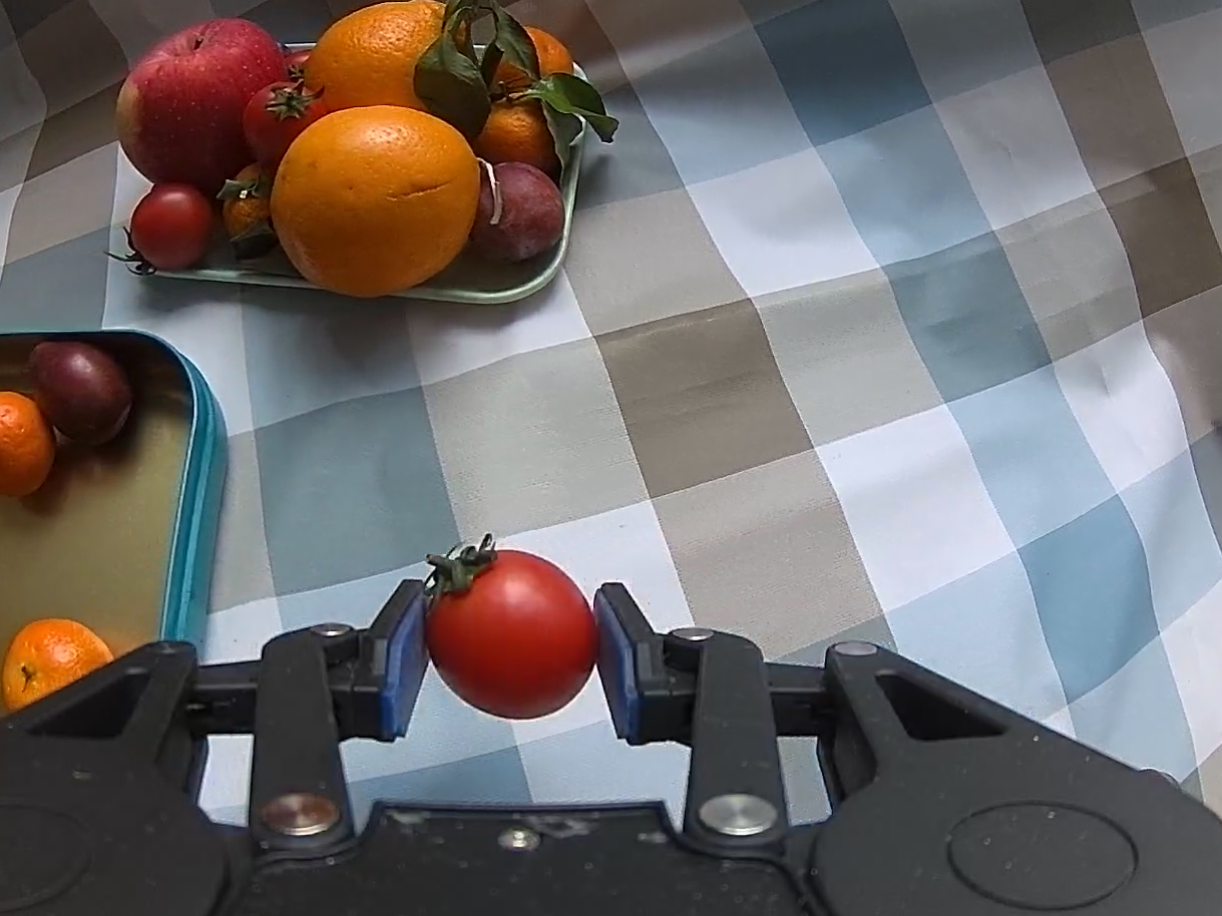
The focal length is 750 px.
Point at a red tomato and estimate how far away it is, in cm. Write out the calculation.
Position in the image: (511, 633)
Opposite edges: (454, 691), (579, 587)
Size in the image = √((579 − 454)² + (691 − 587)²) = 163 px
Actual size ≈ 3.1 cm
Depth = focal length × actual size ÷ size in the image = 750 × 3.1 ÷ 163 = 14.3 cm
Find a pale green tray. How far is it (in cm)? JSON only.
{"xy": [505, 277], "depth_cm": 27.8}
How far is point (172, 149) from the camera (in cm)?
25.3
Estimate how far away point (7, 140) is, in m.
0.351
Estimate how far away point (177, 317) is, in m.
0.280
